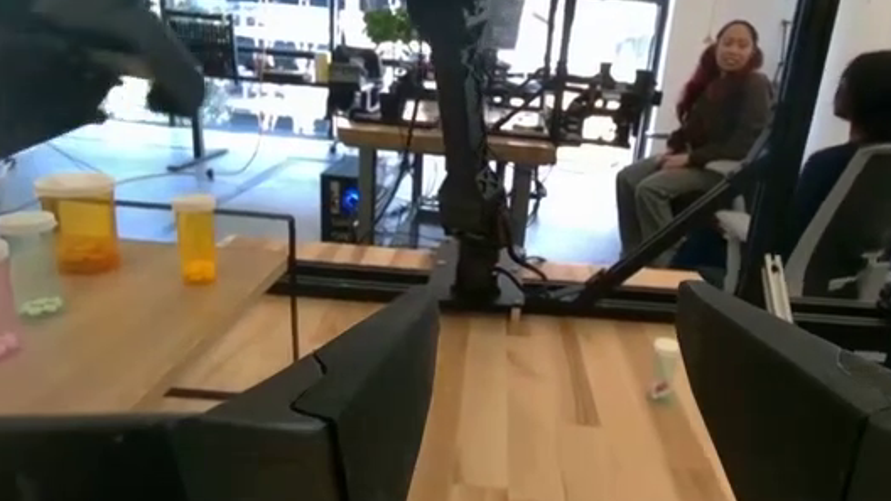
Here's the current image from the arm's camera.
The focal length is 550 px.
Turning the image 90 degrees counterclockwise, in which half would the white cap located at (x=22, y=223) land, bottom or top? bottom
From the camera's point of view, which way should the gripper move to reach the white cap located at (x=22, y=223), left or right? left
